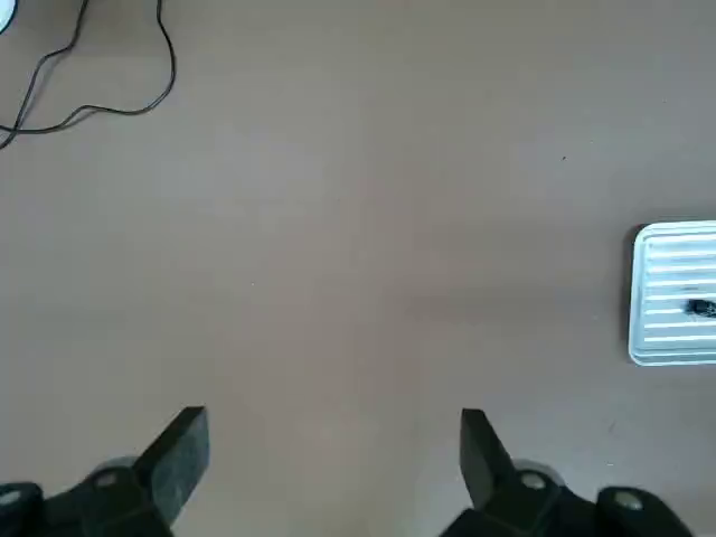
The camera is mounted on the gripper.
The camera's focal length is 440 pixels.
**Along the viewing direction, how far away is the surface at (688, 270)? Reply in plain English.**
It's roughly 586 mm from the lens.

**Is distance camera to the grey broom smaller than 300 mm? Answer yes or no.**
This photo doesn't show any grey broom.

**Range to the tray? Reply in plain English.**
About 583 mm from the camera.

